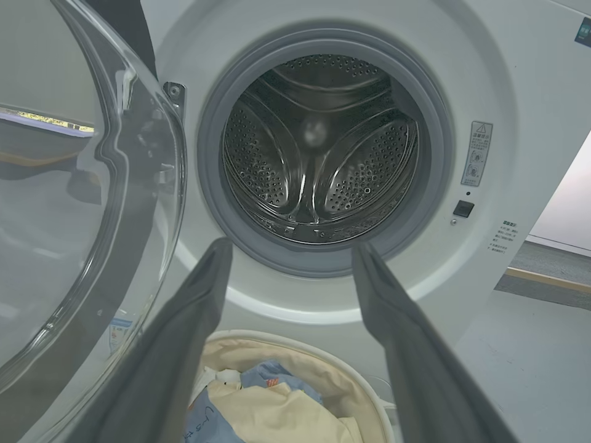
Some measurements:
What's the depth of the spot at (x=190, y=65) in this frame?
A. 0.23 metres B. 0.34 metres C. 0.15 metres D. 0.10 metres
B

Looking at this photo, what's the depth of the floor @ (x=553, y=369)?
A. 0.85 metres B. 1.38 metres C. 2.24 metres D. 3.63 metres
A

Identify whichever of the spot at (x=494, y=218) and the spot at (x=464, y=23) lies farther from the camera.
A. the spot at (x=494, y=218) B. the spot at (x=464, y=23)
A

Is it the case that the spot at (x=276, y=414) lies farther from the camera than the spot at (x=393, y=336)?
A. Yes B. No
A

